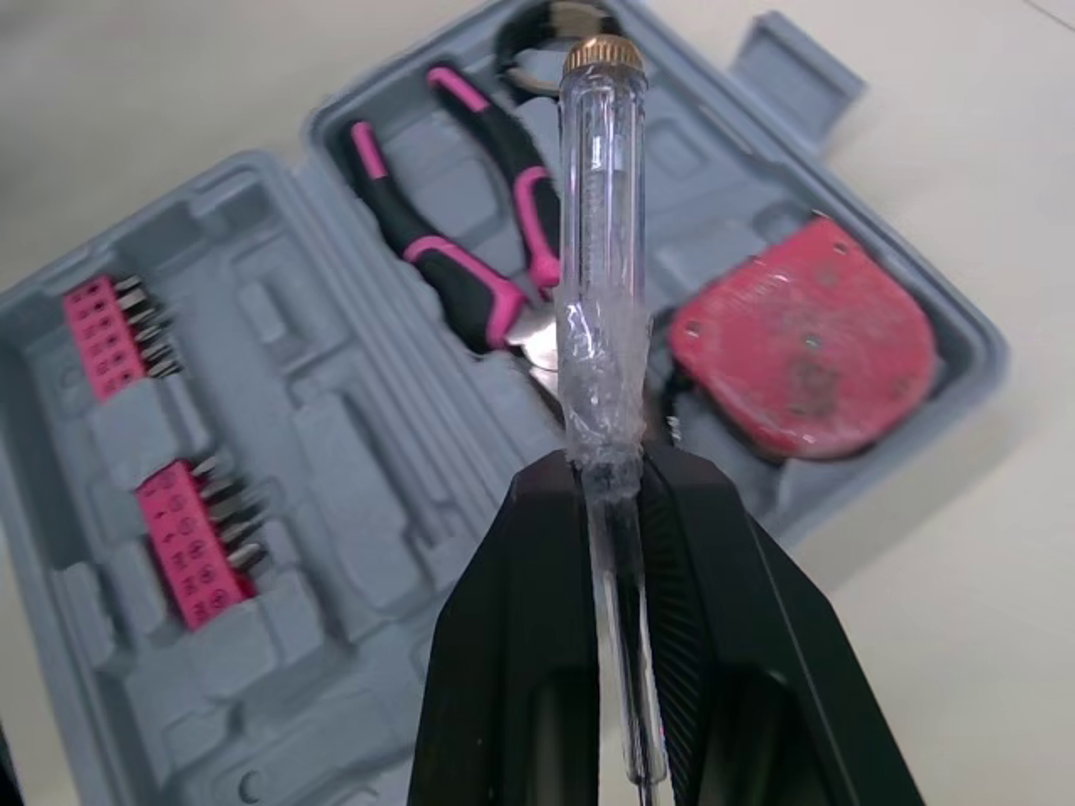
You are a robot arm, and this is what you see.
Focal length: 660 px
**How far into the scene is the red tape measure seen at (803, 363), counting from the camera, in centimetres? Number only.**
16.5

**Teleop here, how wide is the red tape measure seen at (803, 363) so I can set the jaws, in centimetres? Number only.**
5.7

